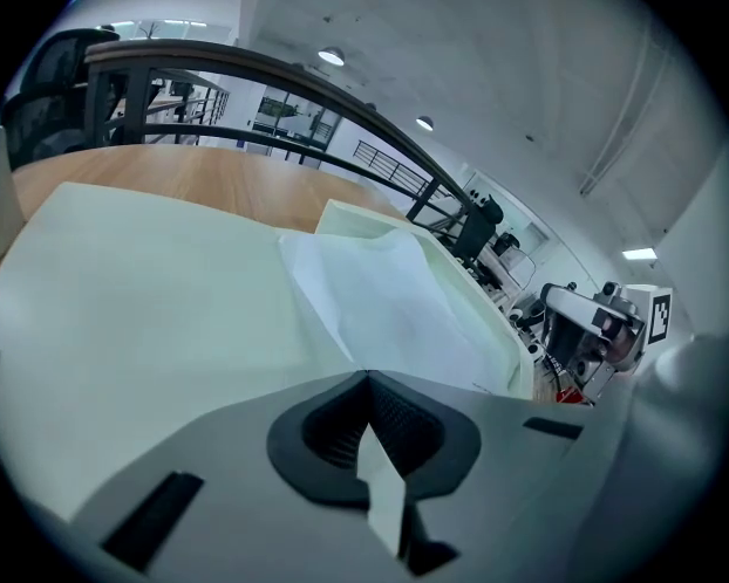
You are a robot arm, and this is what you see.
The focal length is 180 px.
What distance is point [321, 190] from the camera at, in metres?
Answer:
0.365 metres
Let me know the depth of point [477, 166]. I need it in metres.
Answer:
4.594 metres
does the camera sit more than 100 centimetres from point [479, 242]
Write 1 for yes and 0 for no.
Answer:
1
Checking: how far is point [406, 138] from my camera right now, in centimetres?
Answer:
61.4 centimetres
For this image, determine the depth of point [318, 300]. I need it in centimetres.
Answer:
15.3 centimetres
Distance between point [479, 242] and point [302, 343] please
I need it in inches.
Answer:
73.6 inches
